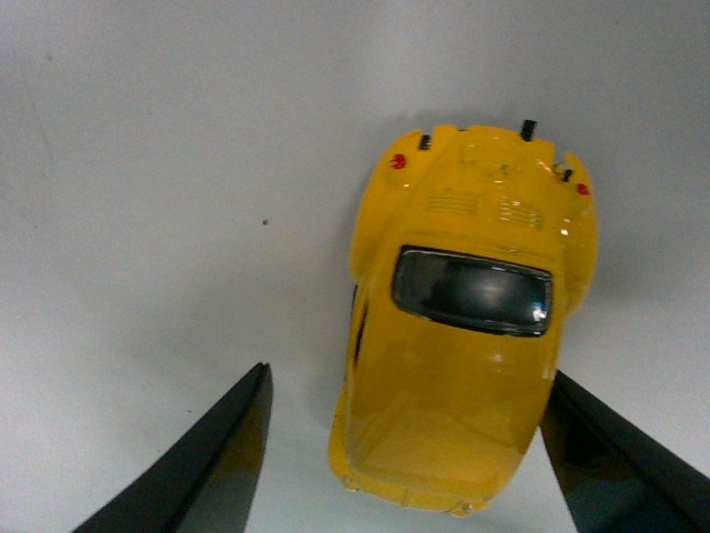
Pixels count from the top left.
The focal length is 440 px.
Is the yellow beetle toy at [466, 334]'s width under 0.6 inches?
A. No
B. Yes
A
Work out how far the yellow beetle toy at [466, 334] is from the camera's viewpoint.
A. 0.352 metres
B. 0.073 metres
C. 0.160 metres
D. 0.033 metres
B
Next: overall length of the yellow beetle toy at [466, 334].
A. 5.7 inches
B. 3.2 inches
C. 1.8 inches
B
